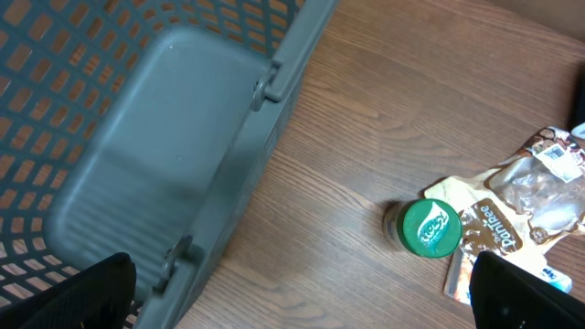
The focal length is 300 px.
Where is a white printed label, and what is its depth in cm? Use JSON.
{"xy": [558, 160], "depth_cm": 39.1}
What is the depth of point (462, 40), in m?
0.46
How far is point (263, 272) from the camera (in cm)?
40.3
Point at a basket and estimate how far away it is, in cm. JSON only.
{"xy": [151, 83], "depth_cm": 44.3}
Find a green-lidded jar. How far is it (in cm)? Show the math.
Position in the image: (423, 231)
Edge pixels: (384, 228), (462, 228)
Span in pixels = 462 - 384 = 78 px
Real span ≈ 9.1 cm
Depth = focal length × real span / span in pixels = 300 × 9.1 / 78 = 35.0 cm
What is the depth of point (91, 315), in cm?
7.4
